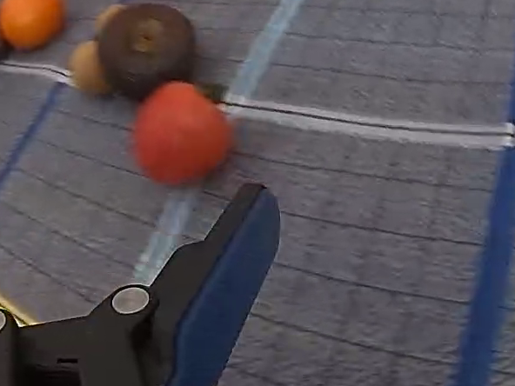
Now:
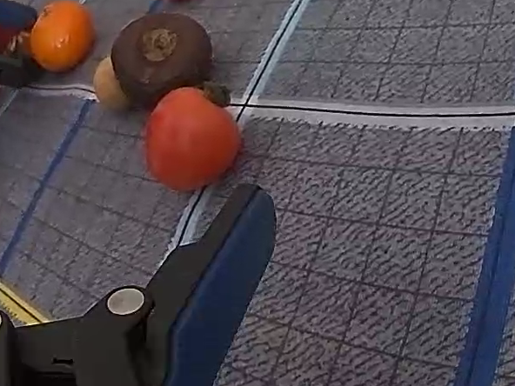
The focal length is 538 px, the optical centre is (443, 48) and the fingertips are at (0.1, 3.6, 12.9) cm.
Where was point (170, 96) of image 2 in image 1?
[161, 90]
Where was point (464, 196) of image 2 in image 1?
[457, 206]
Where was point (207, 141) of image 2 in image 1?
[199, 138]
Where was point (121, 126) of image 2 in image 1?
[97, 113]
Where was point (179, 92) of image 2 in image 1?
[172, 87]
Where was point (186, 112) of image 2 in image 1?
[179, 107]
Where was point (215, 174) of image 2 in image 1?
[204, 171]
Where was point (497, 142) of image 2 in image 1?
[487, 159]
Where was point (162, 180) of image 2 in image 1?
[149, 173]
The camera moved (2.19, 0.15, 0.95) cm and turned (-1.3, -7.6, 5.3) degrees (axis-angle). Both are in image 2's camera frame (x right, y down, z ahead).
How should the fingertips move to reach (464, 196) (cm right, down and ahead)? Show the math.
Same point in image 1: (457, 206)
Lens distortion: small
With the camera's turn undone = (457, 206) rotated by (1.3, 7.6, -5.3) degrees = (543, 190)
Parallax in x = 543 − 464 = 79 px
Pixels from centre = 543 − 443 = 100 px
Depth = (focal length × move right − pixels from centre × move ahead) / parallax = (538 × 2.19 − 100 × 0.95) / 79 = (1178.22 − 95) / 79 = 1083.22 / 79 = 13.7 cm
Right of the camera = (x − centre x) × depth / focal length = (464 − 443) × 13.7 / 538 = 0.5 cm
Down from the camera = (y − centre y) × depth / focal length = (196 − 48) × 13.7 / 538 = 3.8 cm
Offset = (right, down, depth) − fingertips = (0.5, 3.8, 13.7) − (0.1, 3.6, 12.9) = (0.4, 0.2, 0.8) cm
Between the fingers? maybe
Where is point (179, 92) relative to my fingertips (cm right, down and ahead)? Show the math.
Same point in image 1: (172, 87)
Lens distortion: significant, but it mostly cancels in the depth
With the camera's turn undone = (172, 87) rotated by (1.3, 7.6, -5.3) degrees = (260, 93)
Parallax in x = 260 − 179 = 81 px
Pixels from centre = 260 − 443 = -183 px
Depth = (focal length × move right − pixels from centre × move ahead) / parallax = (538 × 2.19 − (-183) × 0.95) / 81 = (1178.22 − (-173.85)) / 81 = 1352.07 / 81 = 16.7 cm
Right of the camera ≈ -9.0 cm
Down from the camera ≈ 1.5 cm
Offset = (right, down, depth) − fingertips = (-9.0, 1.5, 16.7) − (0.1, 3.6, 12.9) = (-9.1, -2.1, 3.8) cm
Between the fingers? no
